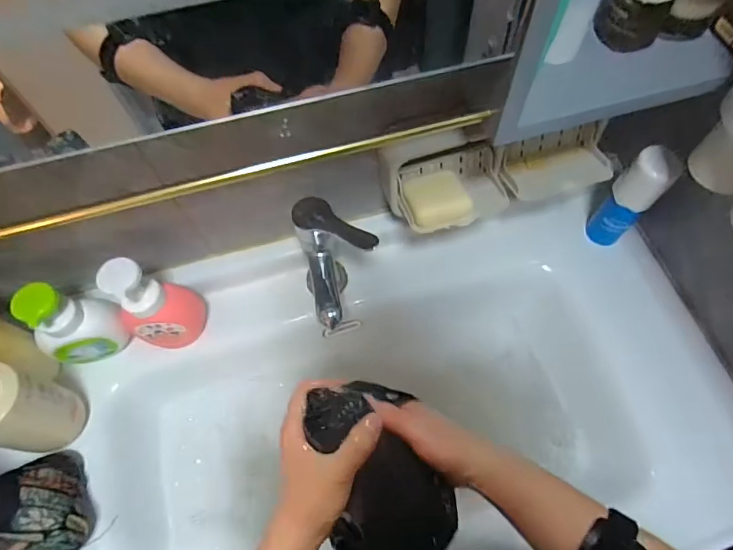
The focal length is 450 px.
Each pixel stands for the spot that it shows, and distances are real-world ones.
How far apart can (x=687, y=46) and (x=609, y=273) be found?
0.988ft

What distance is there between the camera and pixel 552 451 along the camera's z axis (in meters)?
0.615

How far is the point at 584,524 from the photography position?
0.328m

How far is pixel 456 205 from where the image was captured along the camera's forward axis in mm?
497

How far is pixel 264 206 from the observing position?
1.958ft

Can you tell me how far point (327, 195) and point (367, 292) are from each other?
0.501ft

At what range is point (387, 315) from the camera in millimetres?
676

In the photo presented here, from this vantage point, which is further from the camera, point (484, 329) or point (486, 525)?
point (484, 329)

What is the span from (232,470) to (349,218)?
376 millimetres

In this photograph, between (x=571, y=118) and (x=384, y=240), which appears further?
(x=384, y=240)

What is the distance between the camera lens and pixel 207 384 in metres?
0.629

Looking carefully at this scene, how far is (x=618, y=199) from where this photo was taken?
0.570m

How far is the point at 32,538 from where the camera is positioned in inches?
17.31

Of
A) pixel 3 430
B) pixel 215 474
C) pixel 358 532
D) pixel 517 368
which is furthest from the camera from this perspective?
pixel 517 368

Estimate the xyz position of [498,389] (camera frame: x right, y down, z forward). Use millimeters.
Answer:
(197, 171, 665)

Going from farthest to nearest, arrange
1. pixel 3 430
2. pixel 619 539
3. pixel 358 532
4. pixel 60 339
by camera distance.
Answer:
pixel 60 339, pixel 3 430, pixel 358 532, pixel 619 539

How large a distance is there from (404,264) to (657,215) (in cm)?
35.3

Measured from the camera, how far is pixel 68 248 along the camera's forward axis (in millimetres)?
541

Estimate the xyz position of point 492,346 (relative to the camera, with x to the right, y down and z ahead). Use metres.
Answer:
(0.191, 0.108, 0.677)

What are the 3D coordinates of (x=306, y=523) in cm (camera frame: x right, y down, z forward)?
(-4.2, 17.7, 31.8)

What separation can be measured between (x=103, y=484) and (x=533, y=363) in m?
0.586

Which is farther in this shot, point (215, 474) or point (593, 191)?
point (593, 191)

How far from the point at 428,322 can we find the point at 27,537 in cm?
52.0
